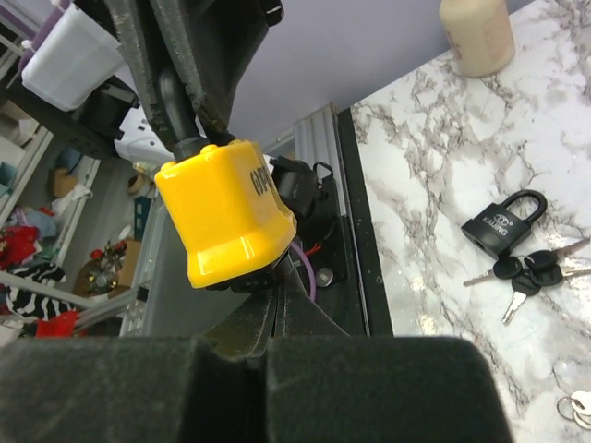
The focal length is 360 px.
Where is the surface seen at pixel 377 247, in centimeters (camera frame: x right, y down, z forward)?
(11.3, 3.5, 51.6)

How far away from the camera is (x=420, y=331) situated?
1.391ft

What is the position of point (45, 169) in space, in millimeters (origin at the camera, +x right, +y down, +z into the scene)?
(-1609, -345, 2287)

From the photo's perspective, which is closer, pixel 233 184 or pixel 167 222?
pixel 233 184

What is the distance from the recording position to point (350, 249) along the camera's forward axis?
21.24 inches

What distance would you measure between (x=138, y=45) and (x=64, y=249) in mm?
2163

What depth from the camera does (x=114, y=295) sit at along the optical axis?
1903mm

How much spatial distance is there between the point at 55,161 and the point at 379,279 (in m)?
2.605

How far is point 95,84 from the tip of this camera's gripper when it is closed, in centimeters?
31.1

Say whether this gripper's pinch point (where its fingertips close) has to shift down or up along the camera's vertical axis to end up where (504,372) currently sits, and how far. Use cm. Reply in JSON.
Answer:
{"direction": "down", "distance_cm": 12.9}

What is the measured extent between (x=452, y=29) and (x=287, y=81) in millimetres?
307

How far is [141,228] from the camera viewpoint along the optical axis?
229.2 centimetres

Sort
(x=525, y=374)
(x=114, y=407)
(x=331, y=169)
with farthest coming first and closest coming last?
(x=331, y=169) > (x=525, y=374) > (x=114, y=407)

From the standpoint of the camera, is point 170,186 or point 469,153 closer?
point 170,186

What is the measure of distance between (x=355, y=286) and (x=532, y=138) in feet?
0.968

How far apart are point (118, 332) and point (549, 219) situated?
2.775 feet

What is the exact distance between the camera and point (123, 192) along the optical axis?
292.1cm

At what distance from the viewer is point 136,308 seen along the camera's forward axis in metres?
0.806

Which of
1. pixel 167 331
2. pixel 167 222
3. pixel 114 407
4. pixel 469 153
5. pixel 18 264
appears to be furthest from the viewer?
pixel 18 264

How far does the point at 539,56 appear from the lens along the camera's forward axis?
1.639ft

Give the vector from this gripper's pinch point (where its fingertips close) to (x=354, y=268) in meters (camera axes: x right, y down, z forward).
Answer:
(0.087, 0.044, 0.372)

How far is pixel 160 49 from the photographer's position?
102 mm

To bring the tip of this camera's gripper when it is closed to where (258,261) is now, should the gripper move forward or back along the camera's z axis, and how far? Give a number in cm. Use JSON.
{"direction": "back", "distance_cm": 5.5}

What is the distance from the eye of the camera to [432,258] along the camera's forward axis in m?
0.457

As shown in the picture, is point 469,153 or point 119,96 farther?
point 469,153

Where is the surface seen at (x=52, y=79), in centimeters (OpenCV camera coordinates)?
(-23.9, -14.0, 34.9)

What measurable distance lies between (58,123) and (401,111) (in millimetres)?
495
